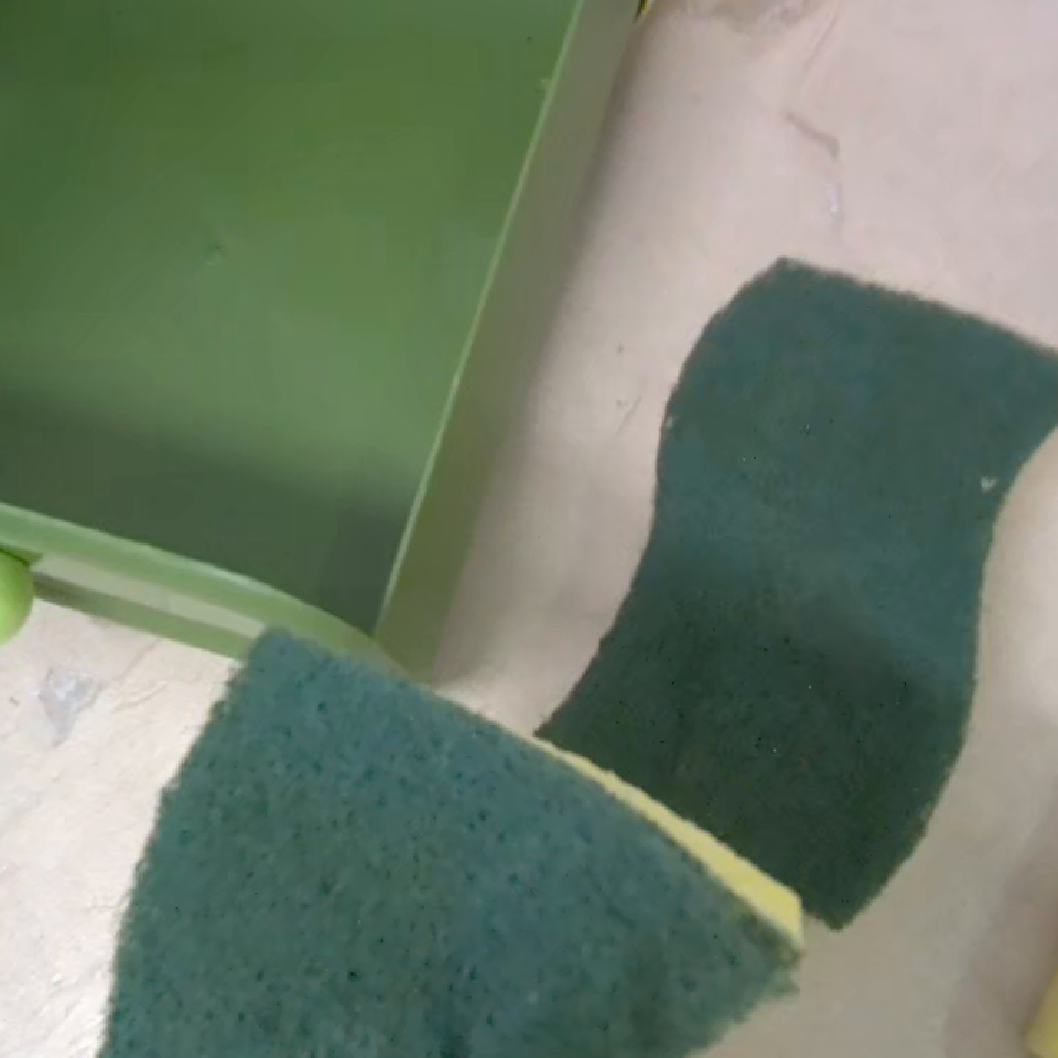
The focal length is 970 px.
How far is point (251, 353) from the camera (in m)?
0.246
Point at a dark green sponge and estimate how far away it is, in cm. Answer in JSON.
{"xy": [776, 688], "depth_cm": 17.8}
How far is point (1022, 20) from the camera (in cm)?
23.1
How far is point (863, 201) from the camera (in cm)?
22.7
